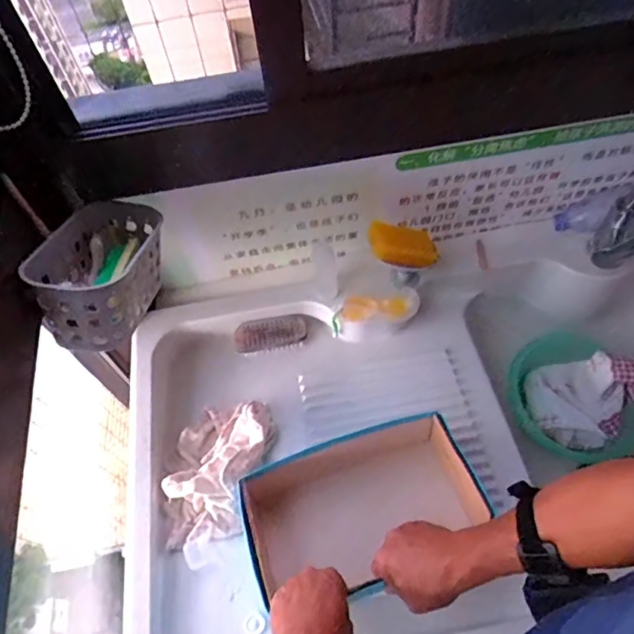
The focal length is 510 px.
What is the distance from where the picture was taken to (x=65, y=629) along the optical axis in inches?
39.07

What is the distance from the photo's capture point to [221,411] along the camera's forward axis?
82.0 centimetres

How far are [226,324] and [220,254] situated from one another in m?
0.12

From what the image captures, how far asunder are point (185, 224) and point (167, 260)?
97mm

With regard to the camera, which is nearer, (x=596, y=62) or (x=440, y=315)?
(x=596, y=62)

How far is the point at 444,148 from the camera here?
74.6 centimetres

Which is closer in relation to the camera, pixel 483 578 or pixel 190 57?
pixel 483 578

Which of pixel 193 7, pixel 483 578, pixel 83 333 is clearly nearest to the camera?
pixel 483 578

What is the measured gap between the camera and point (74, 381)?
4.010 feet

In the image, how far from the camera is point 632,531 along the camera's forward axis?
40.7 cm

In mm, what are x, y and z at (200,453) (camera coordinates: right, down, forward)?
(-178, 208, 783)

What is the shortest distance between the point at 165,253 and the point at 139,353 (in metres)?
0.17

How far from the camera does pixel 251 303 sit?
907 millimetres

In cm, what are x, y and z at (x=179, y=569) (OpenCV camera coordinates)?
(-18.4, 33.7, 68.5)

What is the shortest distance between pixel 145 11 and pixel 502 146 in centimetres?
58.1

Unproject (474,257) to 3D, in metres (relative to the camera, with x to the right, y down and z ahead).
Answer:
(0.292, -0.110, 0.954)

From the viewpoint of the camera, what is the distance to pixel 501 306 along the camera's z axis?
3.316ft

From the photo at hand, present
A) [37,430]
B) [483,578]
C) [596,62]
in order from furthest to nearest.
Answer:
[37,430] > [596,62] > [483,578]

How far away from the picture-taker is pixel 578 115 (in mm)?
851

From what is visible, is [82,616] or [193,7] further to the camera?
[82,616]

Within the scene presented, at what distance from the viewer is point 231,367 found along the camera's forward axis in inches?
34.02

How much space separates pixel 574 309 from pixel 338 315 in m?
0.46

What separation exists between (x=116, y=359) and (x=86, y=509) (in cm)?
50.9
